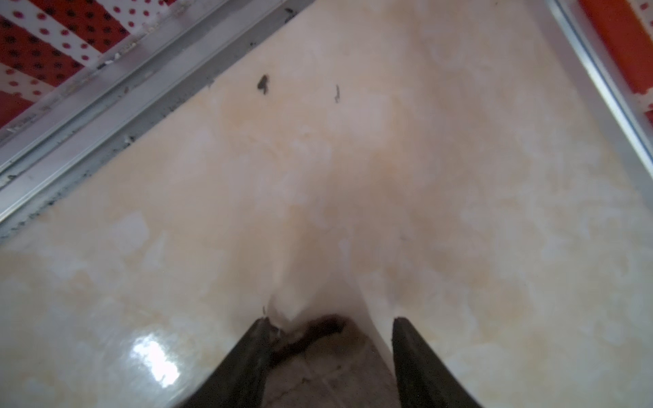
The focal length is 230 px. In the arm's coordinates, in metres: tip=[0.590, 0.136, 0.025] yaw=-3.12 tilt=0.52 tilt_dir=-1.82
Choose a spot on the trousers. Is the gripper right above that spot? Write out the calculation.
Trousers: pixel (311, 335)
Going straight down, the gripper lands at: (327, 322)
Gap right in the picture: about -0.007 m
Gap up in the picture: about -0.005 m
Picture right, in the arm's axes = (cos(yaw), sin(yaw)) = (cos(-3.12), sin(-3.12)) = (-1.000, -0.022)
Picture up, in the arm's axes = (-sin(yaw), cos(yaw)) = (0.022, -1.000)
Move = gap right * picture right + gap up * picture up = -0.007 * (-1.000, -0.022) + (-0.005) * (0.022, -1.000) = (0.007, 0.005) m
Target = tip + move = (0.590, 0.136) + (0.007, 0.005) = (0.597, 0.141) m
Length of the move = sqrt(0.007^2 + 0.005^2) = 0.009 m
Lined up (within 0.02 m)? 0.009 < 0.02, so yes
